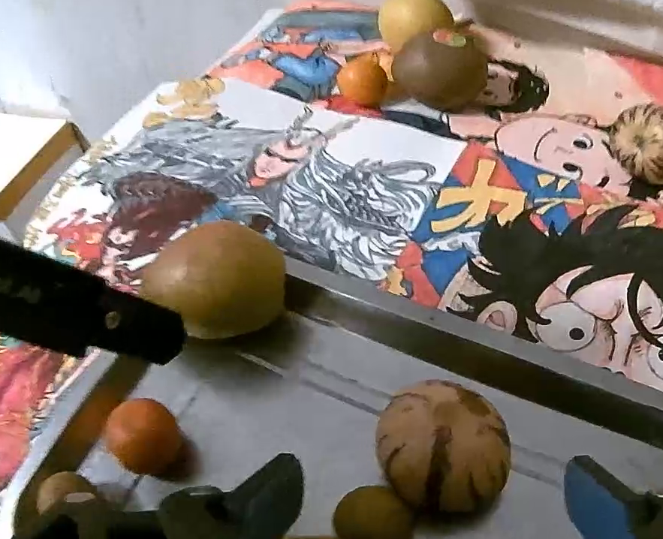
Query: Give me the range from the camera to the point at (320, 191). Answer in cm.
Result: 33.5 centimeters
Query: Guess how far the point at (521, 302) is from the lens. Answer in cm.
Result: 26.6 centimeters
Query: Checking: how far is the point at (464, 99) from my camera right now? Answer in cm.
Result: 36.0 centimeters
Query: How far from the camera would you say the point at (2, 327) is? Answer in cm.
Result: 11.9 centimeters
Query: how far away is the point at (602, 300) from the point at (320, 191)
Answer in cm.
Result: 17.2 centimeters
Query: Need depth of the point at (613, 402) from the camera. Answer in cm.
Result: 21.2 centimeters
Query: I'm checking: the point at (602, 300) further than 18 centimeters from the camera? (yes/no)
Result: Yes
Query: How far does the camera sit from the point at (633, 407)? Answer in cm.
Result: 20.8 centimeters
